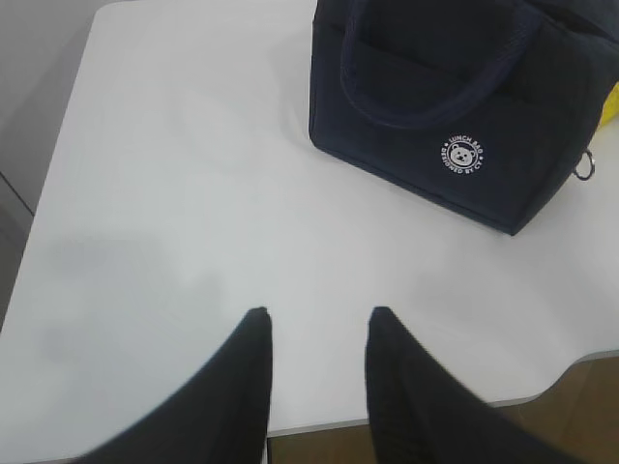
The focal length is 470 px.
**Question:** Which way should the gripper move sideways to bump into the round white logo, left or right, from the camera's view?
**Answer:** Right

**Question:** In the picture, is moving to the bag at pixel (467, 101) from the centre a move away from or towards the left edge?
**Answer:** Away from

